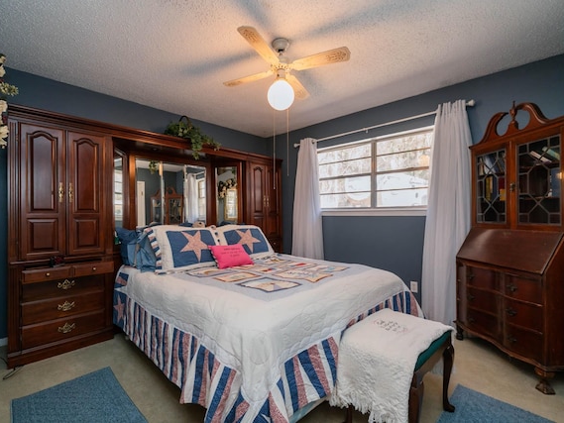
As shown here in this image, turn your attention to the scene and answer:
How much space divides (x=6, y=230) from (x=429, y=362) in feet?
11.4

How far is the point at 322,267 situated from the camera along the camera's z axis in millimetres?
2465

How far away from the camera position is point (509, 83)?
2730 mm

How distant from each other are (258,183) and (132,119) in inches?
71.7

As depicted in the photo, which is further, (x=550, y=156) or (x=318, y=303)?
(x=550, y=156)

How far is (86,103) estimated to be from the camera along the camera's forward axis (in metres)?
2.88

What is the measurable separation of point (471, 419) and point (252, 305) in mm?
1469

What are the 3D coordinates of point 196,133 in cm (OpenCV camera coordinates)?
(-103, -94, 333)

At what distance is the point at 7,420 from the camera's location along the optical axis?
5.15ft

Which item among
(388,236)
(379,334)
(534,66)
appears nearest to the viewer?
(379,334)

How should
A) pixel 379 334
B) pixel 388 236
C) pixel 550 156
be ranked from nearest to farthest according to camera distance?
1. pixel 379 334
2. pixel 550 156
3. pixel 388 236

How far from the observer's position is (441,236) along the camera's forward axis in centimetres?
300

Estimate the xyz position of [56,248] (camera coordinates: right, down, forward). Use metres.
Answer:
(-1.96, 0.32, 2.35)

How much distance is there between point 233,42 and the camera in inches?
85.8

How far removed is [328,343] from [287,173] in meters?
3.27

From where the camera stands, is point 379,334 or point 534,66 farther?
point 534,66

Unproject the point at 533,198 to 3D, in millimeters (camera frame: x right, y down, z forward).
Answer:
(1985, -102, 2288)

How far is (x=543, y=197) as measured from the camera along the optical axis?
2.22 metres

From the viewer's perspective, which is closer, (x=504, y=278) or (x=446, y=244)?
(x=504, y=278)

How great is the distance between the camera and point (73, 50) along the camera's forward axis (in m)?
2.19

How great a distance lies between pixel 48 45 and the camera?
212 cm

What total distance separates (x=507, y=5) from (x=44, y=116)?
3.55 meters

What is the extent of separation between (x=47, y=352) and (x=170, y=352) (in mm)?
1352
